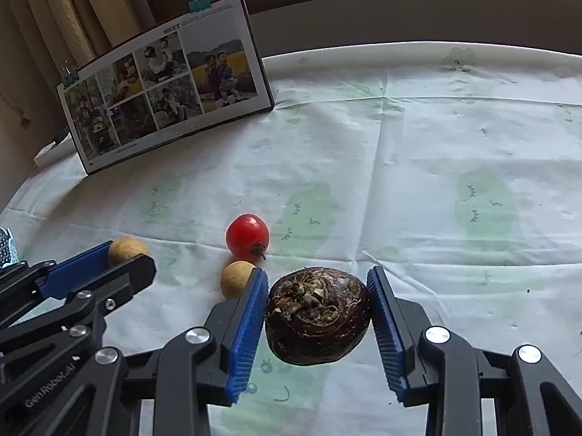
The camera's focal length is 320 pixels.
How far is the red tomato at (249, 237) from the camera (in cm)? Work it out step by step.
True size ≈ 2.8 cm
Endpoints: (227, 229), (268, 245)
Size in the image = √((268 − 227)² + (245 − 229)²) = 44 px
Distance = focal length × true size ÷ size in the image = 320 × 2.8 ÷ 44 = 20.4 cm
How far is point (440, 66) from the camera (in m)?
0.33
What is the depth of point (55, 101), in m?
0.71
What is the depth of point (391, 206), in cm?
20.7
